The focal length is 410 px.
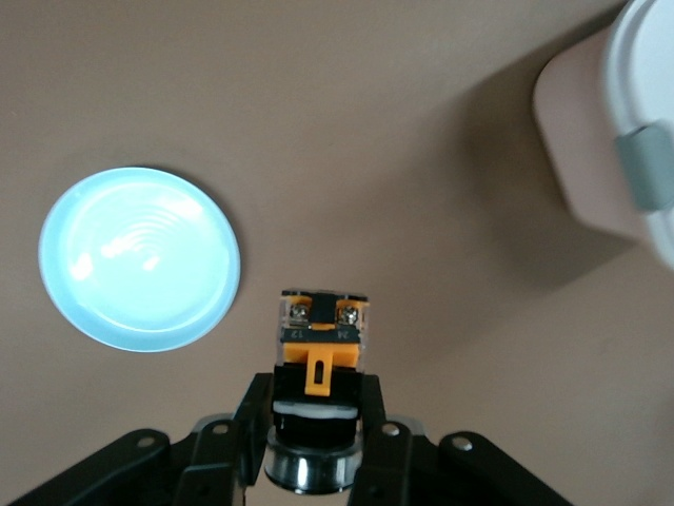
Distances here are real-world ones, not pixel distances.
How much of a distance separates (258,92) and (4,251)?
293mm

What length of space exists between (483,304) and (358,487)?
42.0 cm

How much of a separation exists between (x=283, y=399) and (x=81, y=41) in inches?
15.71

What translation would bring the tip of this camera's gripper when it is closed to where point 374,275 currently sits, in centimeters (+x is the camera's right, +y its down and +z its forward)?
(4.8, -4.2, 28.5)

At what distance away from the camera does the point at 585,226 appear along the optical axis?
18.50 inches

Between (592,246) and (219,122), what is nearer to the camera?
(219,122)

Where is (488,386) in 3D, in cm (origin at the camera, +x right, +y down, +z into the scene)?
(18.1, 15.8, 49.8)

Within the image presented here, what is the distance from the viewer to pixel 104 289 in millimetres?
408

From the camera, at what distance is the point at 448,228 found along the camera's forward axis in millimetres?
449

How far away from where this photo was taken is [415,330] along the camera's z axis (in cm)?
47.0

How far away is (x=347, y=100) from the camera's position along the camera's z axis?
0.407 meters

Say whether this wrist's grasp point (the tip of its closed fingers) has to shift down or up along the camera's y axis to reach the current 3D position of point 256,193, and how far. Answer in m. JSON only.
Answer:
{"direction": "up", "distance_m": 0.127}

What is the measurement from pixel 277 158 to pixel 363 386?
0.310m

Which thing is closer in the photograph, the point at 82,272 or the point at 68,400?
the point at 82,272

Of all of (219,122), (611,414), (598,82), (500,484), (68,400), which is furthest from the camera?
(611,414)

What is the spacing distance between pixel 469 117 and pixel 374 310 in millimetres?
230

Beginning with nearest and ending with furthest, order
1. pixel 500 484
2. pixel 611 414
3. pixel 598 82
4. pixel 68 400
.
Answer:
pixel 500 484 < pixel 598 82 < pixel 68 400 < pixel 611 414

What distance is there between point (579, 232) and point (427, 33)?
281mm

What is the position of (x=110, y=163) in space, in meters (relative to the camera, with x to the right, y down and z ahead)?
(-0.223, -0.090, 0.391)

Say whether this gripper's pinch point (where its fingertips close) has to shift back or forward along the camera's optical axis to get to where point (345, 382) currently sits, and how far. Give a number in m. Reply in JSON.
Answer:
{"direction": "back", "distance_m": 0.028}

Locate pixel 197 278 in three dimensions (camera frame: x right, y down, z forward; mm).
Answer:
(-147, 22, 420)

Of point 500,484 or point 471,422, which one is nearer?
point 500,484

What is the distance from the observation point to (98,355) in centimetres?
42.8

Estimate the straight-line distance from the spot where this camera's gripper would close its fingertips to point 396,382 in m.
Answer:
0.336

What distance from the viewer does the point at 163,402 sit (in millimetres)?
448

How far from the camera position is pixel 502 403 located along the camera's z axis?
506 millimetres

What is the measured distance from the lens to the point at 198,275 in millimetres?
419
